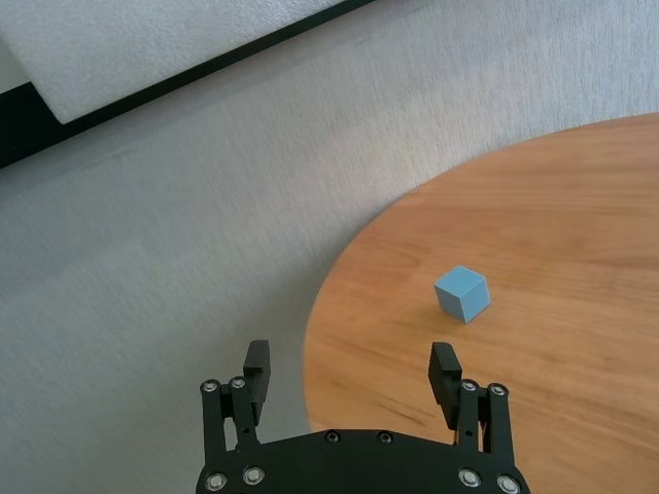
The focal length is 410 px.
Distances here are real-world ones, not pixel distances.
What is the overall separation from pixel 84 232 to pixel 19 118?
0.433ft

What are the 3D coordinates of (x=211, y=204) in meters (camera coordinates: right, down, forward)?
(-0.136, -0.056, 0.485)

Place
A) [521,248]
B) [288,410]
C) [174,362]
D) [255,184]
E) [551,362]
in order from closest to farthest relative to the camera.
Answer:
[551,362] < [521,248] < [255,184] < [174,362] < [288,410]

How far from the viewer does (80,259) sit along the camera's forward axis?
457 millimetres

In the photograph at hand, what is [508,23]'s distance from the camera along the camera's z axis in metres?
0.523

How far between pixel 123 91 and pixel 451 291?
34.9 centimetres

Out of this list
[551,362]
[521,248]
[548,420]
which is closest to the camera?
[548,420]

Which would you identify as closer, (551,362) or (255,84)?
(551,362)

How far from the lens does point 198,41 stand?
0.385m

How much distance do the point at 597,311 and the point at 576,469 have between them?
0.414ft

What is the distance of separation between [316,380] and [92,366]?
336 mm

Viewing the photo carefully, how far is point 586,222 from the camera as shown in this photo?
0.381 metres

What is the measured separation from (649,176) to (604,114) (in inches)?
11.90

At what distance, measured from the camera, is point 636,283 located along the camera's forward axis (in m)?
0.305

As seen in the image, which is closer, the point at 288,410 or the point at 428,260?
the point at 428,260

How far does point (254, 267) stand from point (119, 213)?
0.174 metres

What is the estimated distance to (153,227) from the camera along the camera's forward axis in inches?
18.61

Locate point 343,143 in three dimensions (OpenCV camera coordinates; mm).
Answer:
(24, -137, 512)

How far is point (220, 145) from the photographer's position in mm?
463

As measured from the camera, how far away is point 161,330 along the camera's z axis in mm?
525

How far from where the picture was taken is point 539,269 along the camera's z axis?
0.356 metres

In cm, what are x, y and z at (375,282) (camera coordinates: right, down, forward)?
(5.4, 3.3, 42.9)

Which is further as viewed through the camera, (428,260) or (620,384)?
(428,260)
